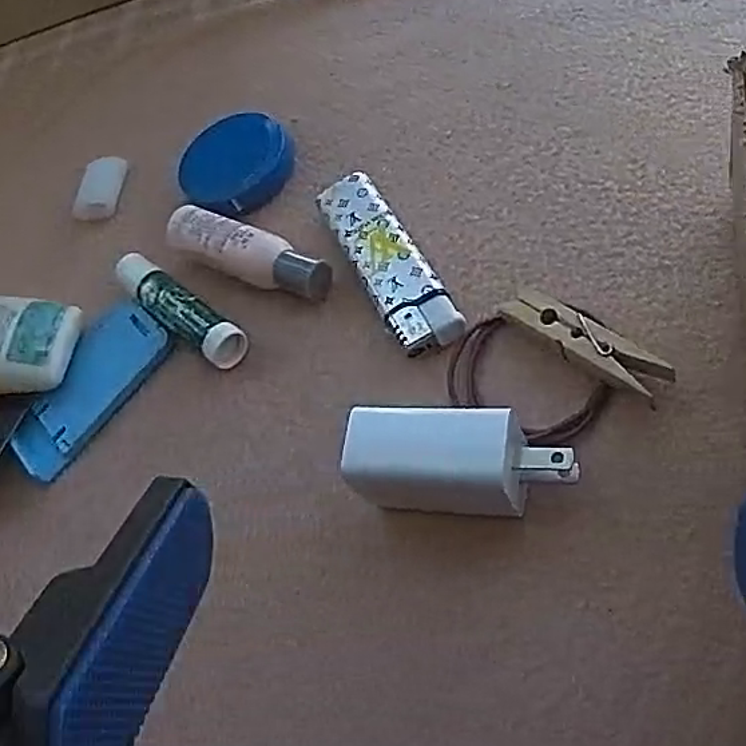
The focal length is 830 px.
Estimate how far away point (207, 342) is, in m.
0.281
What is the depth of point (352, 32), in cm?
38.1
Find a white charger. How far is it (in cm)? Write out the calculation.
Position in the image: (433, 461)
Edge pixels: (338, 461), (579, 463)
Size in the image = √((579 - 338)² + (463 - 461)²) = 241 px
Physical size ≈ 6.6 cm
Distance = focal length · physical size / size in the image = 830 · 6.6 / 241 = 22.7 cm
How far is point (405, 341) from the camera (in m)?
0.270
